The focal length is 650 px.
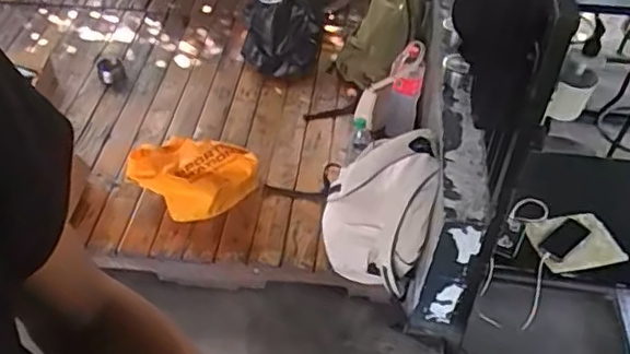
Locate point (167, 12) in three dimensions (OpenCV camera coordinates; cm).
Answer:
(-55.4, -62.0, 244.8)

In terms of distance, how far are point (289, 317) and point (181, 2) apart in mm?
1433

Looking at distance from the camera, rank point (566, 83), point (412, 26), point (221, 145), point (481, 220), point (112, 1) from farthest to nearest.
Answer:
point (112, 1)
point (412, 26)
point (221, 145)
point (481, 220)
point (566, 83)

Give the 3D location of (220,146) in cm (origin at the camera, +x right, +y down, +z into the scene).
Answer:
(-26.4, -8.4, 181.1)

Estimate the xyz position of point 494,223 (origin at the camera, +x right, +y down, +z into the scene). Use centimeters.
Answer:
(40.5, 10.5, 146.3)

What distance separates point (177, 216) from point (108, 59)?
790 millimetres

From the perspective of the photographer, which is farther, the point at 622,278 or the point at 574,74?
the point at 622,278

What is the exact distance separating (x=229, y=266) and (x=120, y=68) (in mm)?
917

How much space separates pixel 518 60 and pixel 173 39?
145.4 cm

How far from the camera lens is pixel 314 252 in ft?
5.818

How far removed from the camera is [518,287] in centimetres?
216.6

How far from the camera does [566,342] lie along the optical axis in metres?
2.114

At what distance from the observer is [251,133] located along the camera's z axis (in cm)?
210.2

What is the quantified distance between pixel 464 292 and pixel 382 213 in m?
0.284

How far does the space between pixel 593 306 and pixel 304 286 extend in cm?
108.8

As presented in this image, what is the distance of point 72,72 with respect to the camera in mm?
2346

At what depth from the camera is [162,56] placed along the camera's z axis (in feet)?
7.650

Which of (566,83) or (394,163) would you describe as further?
(394,163)

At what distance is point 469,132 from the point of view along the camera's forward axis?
161.3 cm

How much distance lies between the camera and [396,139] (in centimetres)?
171.4

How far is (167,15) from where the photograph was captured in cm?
244.7

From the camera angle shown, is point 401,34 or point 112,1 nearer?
point 401,34

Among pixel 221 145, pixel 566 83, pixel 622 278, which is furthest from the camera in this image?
pixel 221 145
